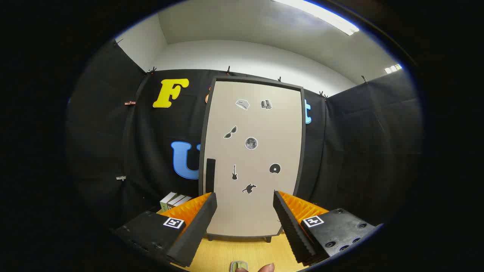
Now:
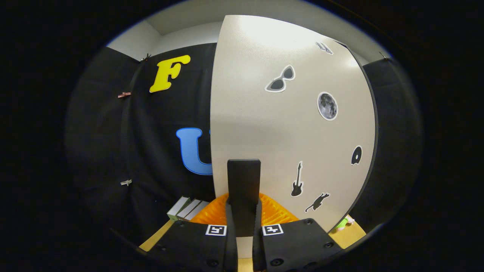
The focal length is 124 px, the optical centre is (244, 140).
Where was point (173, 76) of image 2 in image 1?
[173, 97]
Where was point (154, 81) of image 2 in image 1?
[157, 98]
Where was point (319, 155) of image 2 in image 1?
[246, 166]
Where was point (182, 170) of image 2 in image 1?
[171, 174]
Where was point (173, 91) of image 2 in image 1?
[172, 111]
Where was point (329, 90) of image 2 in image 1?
[256, 135]
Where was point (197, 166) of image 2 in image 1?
[185, 171]
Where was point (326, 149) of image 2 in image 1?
[250, 164]
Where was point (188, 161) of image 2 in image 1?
[178, 167]
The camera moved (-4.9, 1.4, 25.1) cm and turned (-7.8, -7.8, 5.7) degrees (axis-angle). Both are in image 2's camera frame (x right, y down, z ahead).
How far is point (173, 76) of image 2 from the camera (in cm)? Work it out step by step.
In image 1: (173, 97)
Lens distortion: too large to triangulate
Estimated depth ≈ 57.6 cm
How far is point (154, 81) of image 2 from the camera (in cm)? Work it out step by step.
In image 1: (157, 98)
Lens distortion: too large to triangulate
Estimated depth ≈ 56.9 cm
